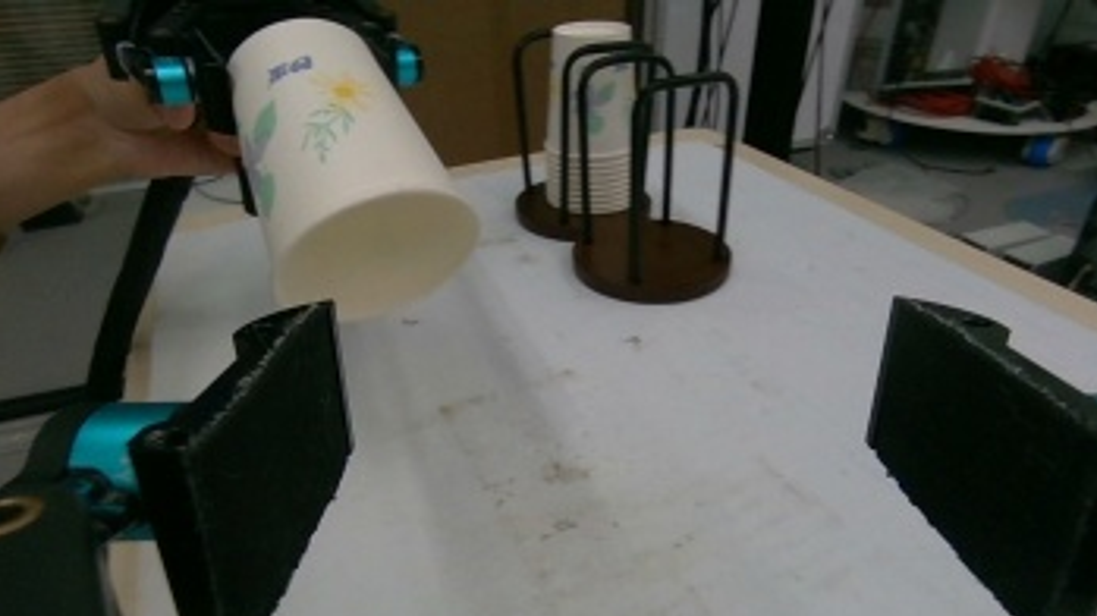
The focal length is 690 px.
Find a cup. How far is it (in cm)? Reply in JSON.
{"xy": [369, 221], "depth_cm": 18.2}
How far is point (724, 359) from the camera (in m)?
0.38
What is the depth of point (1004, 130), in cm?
230.6
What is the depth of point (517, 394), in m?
0.36
